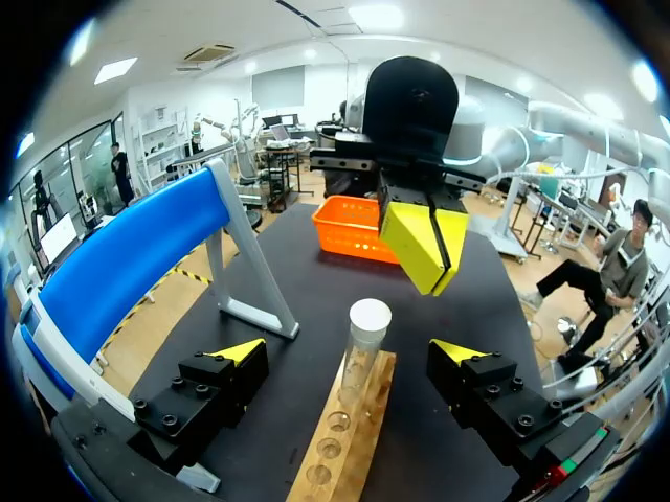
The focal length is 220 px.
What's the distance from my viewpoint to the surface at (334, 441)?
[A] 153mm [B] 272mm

[A]

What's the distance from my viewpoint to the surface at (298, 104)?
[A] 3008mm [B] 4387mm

[B]

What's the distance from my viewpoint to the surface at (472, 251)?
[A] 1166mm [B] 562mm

[B]

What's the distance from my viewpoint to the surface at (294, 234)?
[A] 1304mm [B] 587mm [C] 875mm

[B]

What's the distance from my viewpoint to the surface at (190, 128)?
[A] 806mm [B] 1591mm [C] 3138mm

[C]

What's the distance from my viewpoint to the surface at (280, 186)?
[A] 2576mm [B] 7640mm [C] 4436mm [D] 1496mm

[A]

